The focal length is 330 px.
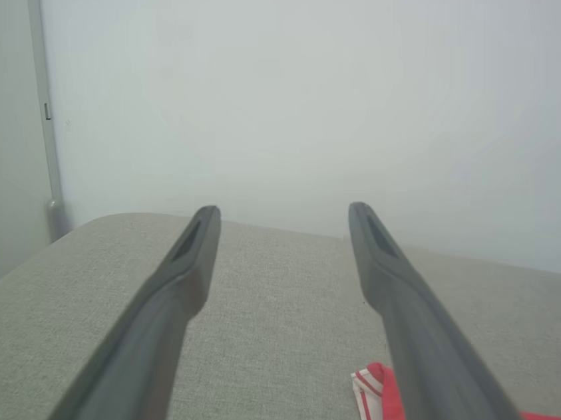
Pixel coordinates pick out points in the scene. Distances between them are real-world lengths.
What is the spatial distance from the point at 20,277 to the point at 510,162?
2.797ft

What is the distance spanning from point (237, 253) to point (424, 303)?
1.334 ft

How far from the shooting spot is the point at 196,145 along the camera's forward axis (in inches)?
28.69

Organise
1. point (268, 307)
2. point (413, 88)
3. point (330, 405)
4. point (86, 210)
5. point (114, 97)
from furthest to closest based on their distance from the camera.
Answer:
point (86, 210)
point (114, 97)
point (413, 88)
point (268, 307)
point (330, 405)

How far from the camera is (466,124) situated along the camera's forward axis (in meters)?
0.635

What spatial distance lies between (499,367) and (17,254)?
2.921 feet

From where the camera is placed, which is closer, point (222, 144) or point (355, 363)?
point (355, 363)

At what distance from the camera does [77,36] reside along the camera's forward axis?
65.9cm

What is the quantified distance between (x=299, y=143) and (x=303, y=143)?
0.033ft

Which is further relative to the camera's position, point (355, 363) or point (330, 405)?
point (355, 363)

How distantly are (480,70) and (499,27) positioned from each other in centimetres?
8.2

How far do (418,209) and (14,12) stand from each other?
896 millimetres

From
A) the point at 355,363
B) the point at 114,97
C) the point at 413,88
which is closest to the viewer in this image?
the point at 355,363

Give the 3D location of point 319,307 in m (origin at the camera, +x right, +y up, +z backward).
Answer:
(0.044, -0.109, -0.373)

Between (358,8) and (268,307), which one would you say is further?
(358,8)

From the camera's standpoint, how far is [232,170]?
2.433 feet

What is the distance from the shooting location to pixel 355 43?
0.604 m

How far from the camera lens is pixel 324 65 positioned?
0.627 metres

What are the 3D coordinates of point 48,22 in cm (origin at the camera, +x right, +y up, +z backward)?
(-47.6, 38.4, -65.3)

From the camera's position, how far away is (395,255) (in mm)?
81

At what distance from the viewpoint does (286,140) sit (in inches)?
27.42

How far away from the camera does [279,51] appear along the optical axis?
0.627 meters

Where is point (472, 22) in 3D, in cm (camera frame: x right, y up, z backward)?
(35.8, 35.2, -56.1)
